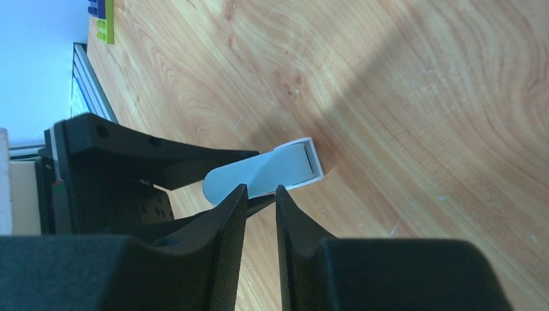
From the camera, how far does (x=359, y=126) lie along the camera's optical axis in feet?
0.53

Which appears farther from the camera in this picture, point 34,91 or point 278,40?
point 34,91

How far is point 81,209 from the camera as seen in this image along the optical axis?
124 mm

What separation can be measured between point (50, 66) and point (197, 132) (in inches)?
19.04

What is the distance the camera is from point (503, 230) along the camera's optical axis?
0.12 m

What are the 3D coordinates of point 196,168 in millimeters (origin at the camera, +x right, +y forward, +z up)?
(-52, 192, -10)

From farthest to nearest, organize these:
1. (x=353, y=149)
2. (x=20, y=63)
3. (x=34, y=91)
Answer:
(x=34, y=91) → (x=20, y=63) → (x=353, y=149)

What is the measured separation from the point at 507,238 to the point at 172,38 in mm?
311

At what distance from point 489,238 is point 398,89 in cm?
8.1

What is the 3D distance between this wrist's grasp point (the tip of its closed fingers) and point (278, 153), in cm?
2.5

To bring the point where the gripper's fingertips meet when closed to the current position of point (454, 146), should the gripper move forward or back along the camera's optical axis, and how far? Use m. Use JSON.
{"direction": "back", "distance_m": 0.020}

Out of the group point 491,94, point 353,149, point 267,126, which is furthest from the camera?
point 267,126

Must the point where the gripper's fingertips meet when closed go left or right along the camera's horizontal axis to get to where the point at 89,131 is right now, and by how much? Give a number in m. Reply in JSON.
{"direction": "left", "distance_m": 0.082}

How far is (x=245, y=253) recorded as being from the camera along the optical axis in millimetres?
258

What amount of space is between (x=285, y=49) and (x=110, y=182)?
0.14 meters

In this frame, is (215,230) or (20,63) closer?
(215,230)

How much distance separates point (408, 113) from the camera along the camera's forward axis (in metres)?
0.14

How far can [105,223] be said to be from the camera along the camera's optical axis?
135mm

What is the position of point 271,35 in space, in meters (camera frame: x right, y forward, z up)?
(0.000, 0.196, 0.083)

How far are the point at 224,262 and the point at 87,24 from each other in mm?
630

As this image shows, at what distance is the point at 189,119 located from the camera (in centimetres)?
29.0

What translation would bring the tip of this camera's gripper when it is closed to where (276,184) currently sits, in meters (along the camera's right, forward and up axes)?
(0.009, 0.010, 0.002)

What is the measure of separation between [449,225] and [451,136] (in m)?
0.04

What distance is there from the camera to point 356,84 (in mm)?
158

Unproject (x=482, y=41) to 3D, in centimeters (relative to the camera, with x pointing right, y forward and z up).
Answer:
(8.9, 11.6, 4.7)

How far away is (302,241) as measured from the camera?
7.5 cm

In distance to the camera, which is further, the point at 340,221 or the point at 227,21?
the point at 227,21
